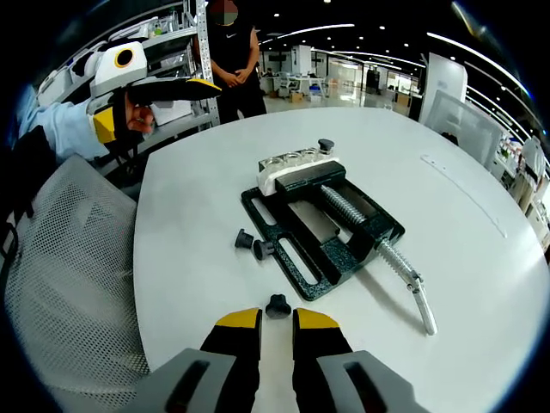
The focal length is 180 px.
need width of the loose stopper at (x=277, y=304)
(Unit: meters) approx. 0.017 meters
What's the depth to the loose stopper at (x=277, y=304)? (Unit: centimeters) approx. 11.9 centimeters
